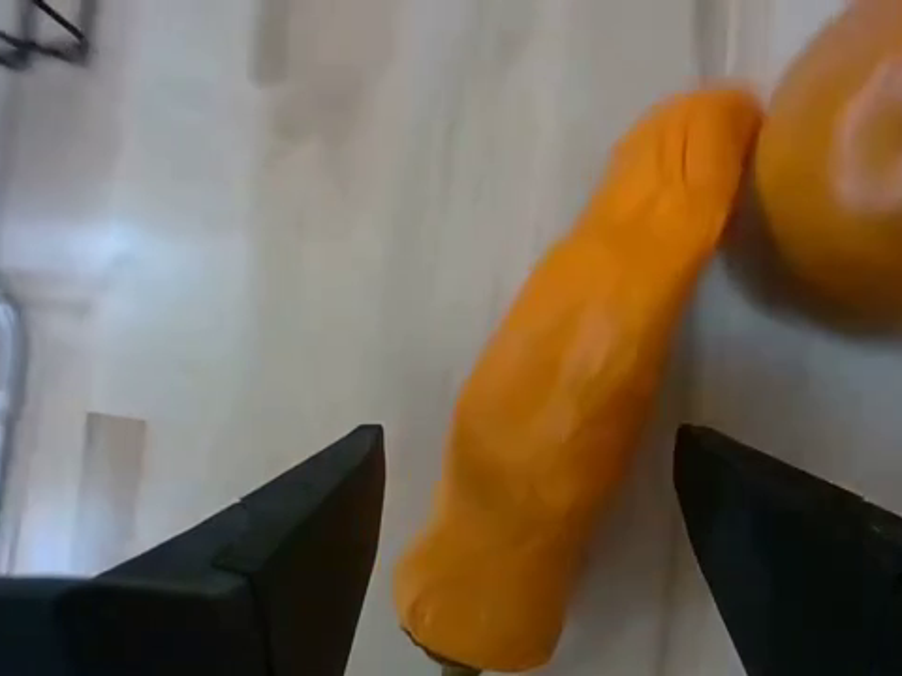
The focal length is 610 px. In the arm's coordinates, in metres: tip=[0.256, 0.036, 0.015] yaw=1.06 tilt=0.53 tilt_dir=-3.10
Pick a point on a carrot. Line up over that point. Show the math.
Carrot: pixel (575, 402)
Spot straight below the gripper: (533, 449)
Error right in the image ≈ 0.009 m
Error up in the image ≈ 0.008 m
Image right, in the arm's axes = (cos(yaw), sin(yaw)) = (cos(1.06), sin(1.06)) = (0.489, 0.872)
Image up, in the arm's axes = (-sin(yaw), cos(yaw)) = (-0.872, 0.489)
Move = error right * image right + error up * image up = 0.009 * (0.489, 0.872) + 0.008 * (-0.872, 0.489) = (-0.003, 0.012) m
New position = tip + move = (0.256, 0.036) + (-0.003, 0.012) = (0.253, 0.048) m
Distance to move = sqrt((-0.003)^2 + 0.012^2) = 0.012 m
Already lined up (within 0.02 m)? 0.012 < 0.02, so yes
